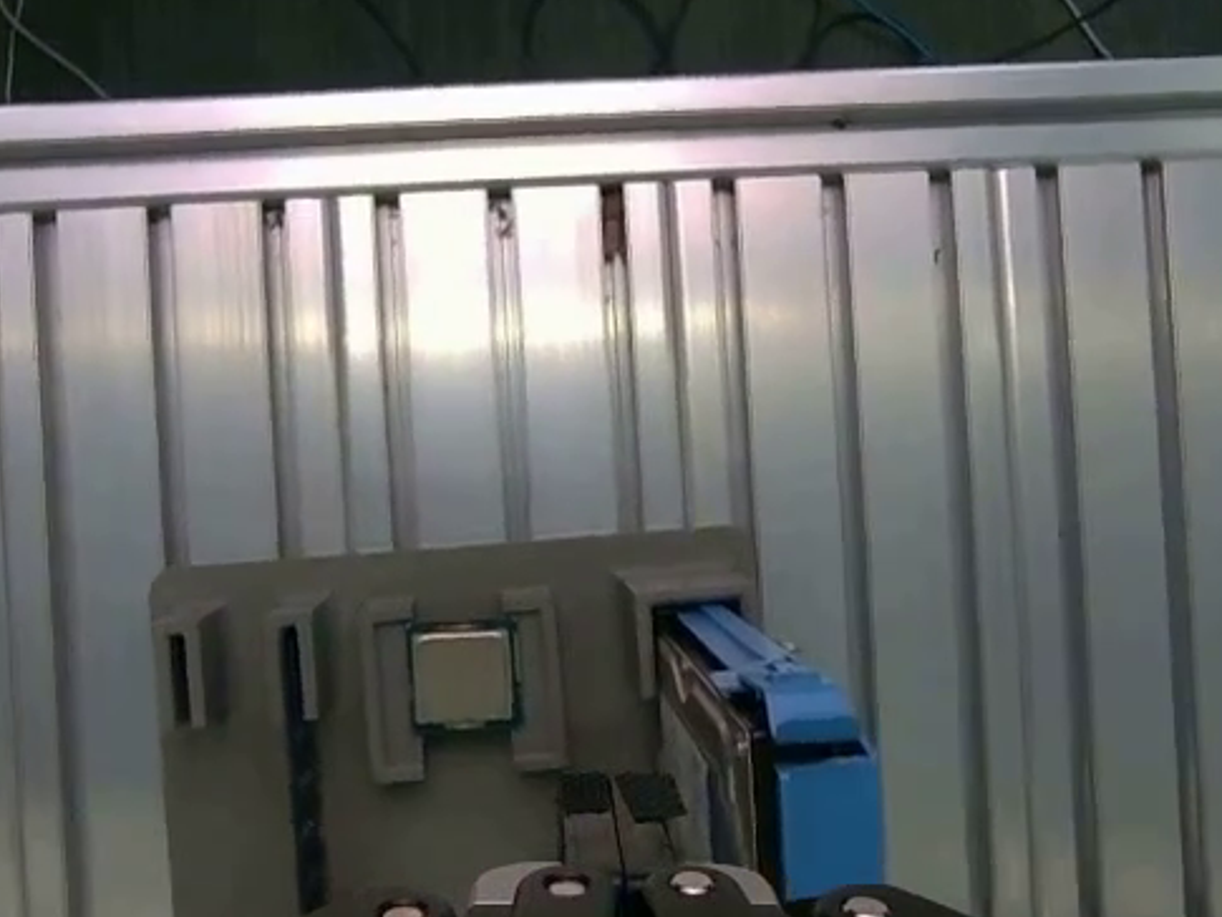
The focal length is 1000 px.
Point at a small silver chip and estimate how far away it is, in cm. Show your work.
Pixel: (462, 666)
Opposite edges: (411, 677), (515, 677)
Apparent size = 515 - 411 = 104 px
Actual size ≈ 3.4 cm
Distance = focal length * actual size / apparent size = 1000 * 3.4 / 104 = 32.7 cm
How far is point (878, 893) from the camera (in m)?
0.11
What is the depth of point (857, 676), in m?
0.36
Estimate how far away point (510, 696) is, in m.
0.33
